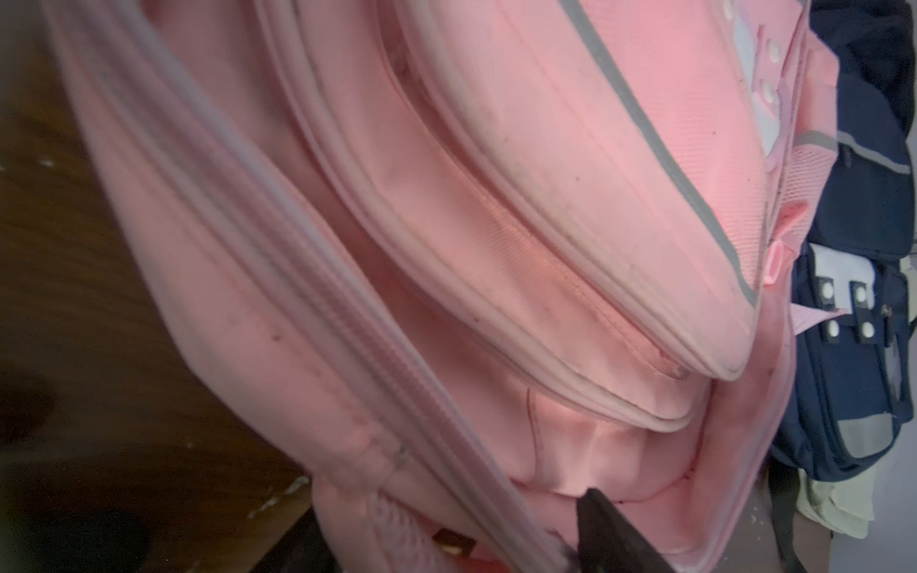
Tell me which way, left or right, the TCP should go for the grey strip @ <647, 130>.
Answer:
right
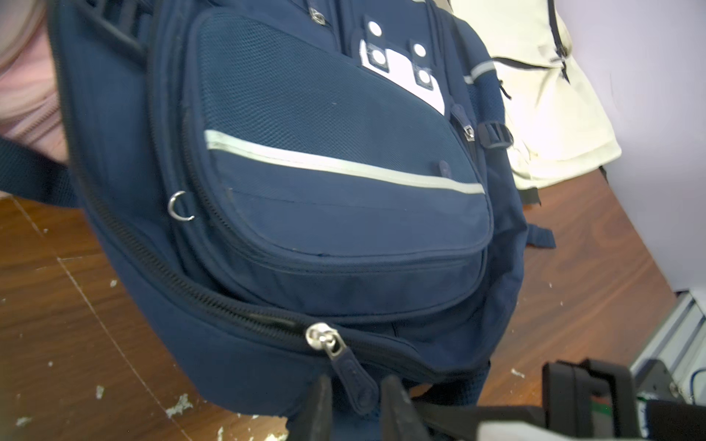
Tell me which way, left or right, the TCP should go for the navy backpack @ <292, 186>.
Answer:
left
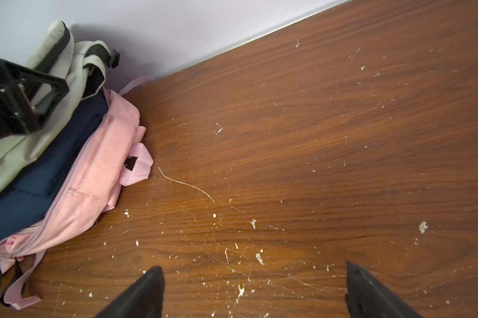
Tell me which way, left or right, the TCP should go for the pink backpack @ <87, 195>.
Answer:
left
